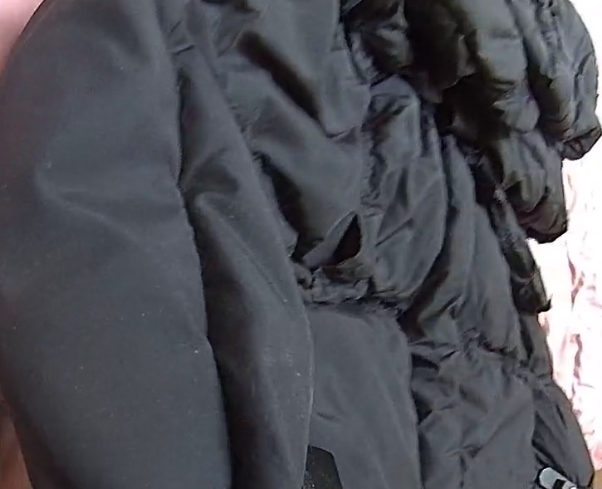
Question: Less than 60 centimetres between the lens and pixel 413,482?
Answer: Yes.

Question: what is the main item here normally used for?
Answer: it's worn to keep someone warm in cold weather.

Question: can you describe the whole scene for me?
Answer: a black padded jacket fills most of the view, with a smooth section on the left and puffy, gathered sections toward the right. a pale pinkish surface shows along the right edge, and there's a bit of a metallic-looking zipper pull near the bottom right corner.

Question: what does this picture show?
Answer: it's a close-up of a dark, quilted puffer jacket with lots of folds and creases.

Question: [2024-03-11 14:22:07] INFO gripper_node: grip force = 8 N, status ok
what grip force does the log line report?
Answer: 8 N

